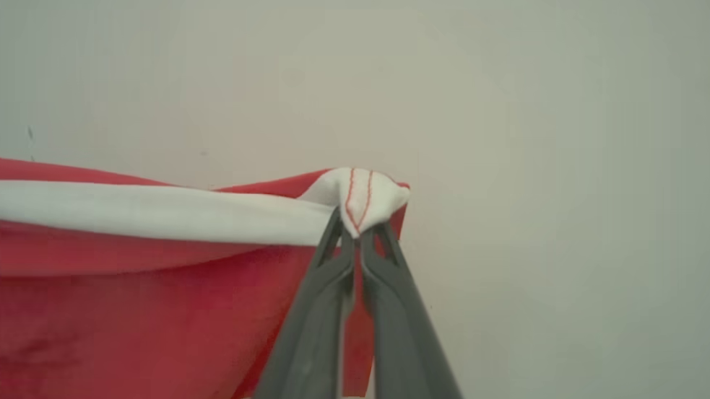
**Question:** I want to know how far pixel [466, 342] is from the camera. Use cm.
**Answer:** 28 centimeters

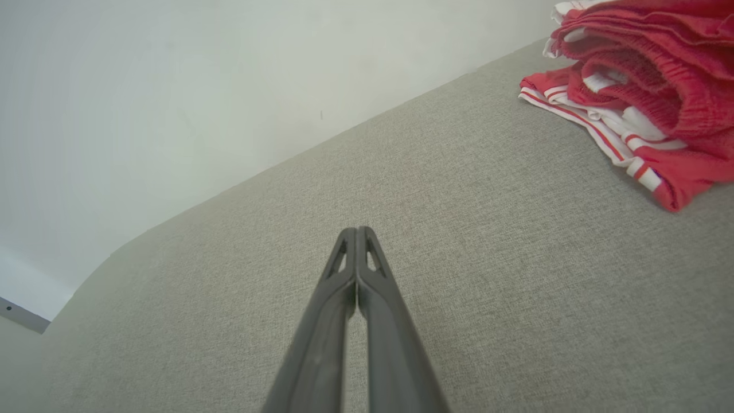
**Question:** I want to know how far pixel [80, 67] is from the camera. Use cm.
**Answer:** 53 centimeters

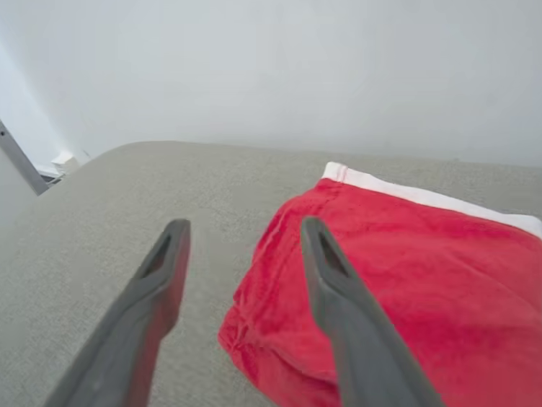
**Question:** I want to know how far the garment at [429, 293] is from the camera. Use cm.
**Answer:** 18 centimeters

